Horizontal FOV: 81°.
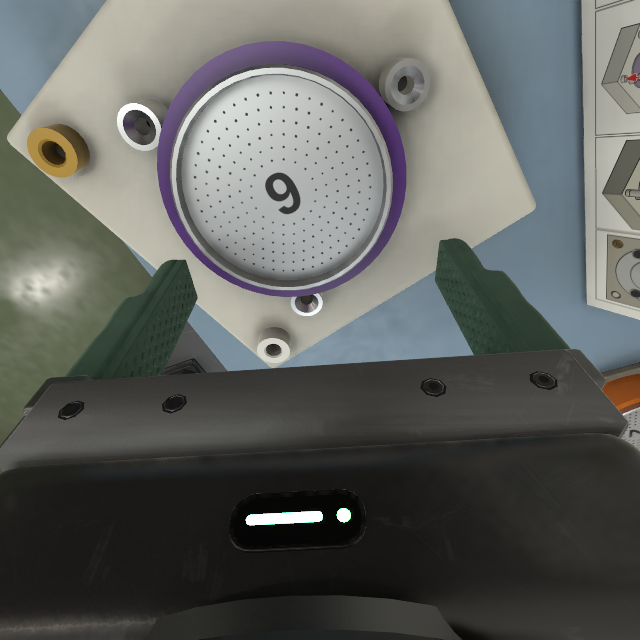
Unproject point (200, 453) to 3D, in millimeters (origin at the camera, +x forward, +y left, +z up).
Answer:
(65, 21, -23)

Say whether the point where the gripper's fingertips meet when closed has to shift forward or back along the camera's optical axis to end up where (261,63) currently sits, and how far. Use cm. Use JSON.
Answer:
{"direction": "back", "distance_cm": 2.1}

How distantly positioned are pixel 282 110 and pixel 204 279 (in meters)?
0.114

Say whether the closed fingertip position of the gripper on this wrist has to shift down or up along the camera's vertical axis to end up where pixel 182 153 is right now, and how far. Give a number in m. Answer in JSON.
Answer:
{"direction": "up", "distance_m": 0.049}

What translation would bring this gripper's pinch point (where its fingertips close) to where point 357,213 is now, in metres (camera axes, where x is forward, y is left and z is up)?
(0.014, -0.021, 0.029)

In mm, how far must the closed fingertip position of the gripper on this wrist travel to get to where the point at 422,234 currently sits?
86

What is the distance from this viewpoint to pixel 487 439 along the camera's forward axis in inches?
2.46

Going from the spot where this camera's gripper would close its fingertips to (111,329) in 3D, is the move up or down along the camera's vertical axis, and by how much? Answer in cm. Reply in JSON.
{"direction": "down", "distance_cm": 2.5}

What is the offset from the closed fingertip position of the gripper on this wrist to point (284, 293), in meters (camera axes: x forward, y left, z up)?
(0.040, 0.016, -0.007)

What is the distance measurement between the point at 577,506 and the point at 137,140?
198mm

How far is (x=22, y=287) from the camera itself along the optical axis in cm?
117.9

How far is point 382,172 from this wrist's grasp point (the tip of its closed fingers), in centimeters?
5.4

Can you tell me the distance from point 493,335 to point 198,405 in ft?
0.271

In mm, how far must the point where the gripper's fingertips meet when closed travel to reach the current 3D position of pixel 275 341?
94

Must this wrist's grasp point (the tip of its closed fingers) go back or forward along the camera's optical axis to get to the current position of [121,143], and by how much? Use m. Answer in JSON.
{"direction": "forward", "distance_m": 0.022}

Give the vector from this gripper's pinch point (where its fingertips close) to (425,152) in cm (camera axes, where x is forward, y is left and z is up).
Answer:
(2.7, -5.7, 6.3)

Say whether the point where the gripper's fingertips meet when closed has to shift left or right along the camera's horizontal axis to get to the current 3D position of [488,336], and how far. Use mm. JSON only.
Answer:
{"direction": "right", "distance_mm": 54}

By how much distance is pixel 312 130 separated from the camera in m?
0.155

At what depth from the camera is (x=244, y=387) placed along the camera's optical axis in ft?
0.247

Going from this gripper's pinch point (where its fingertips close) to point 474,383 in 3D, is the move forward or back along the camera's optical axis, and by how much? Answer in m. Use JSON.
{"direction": "back", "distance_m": 0.091}
